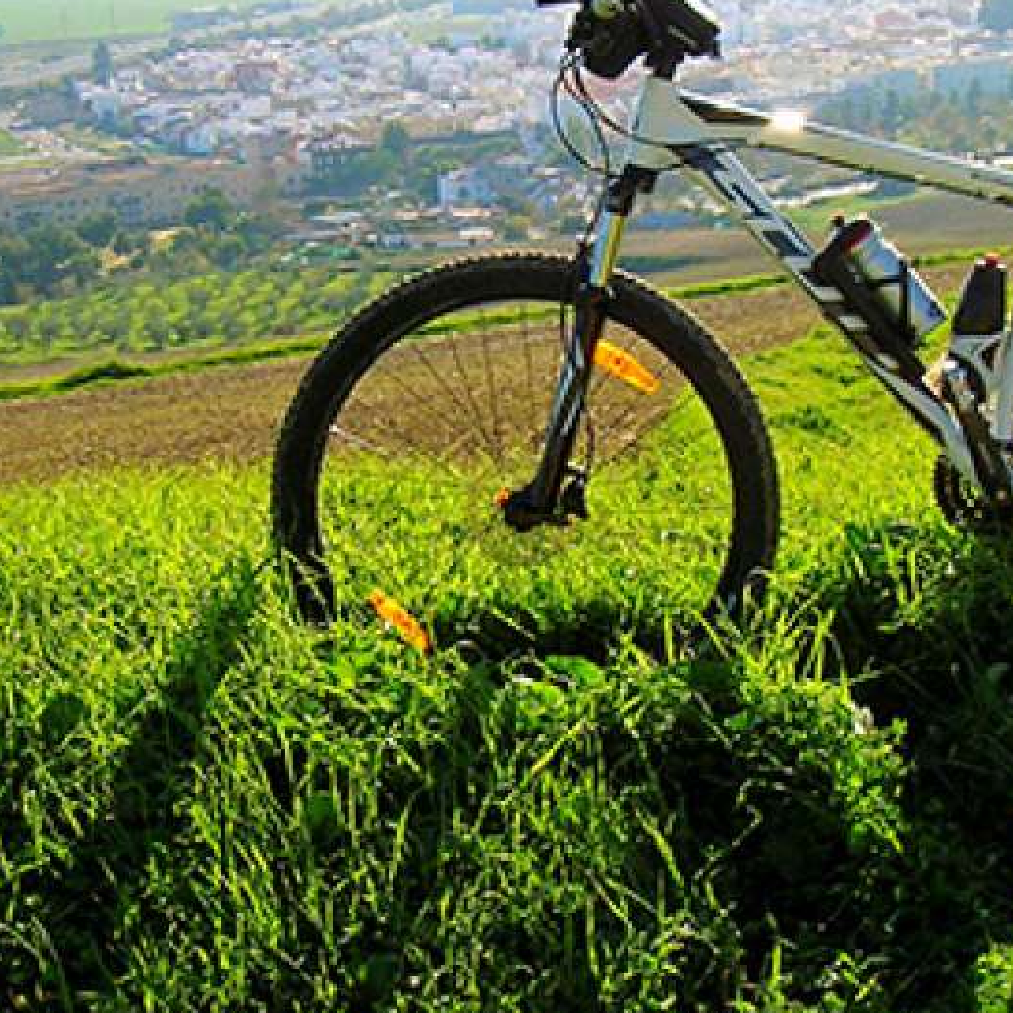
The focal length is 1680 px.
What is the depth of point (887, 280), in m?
4.137
